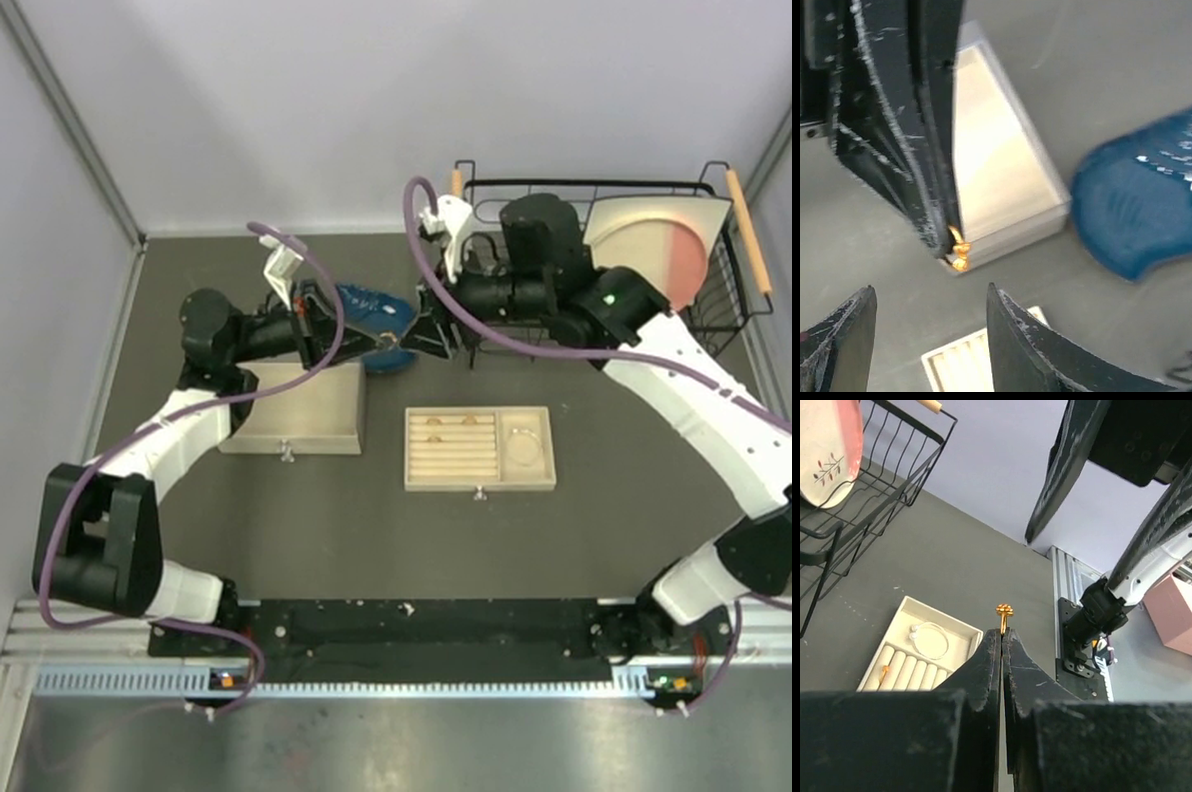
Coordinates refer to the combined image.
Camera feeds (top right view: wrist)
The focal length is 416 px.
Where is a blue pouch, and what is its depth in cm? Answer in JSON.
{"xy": [1154, 190], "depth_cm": 45.1}
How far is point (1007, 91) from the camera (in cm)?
44.6
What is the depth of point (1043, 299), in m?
0.453
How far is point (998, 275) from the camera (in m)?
0.470
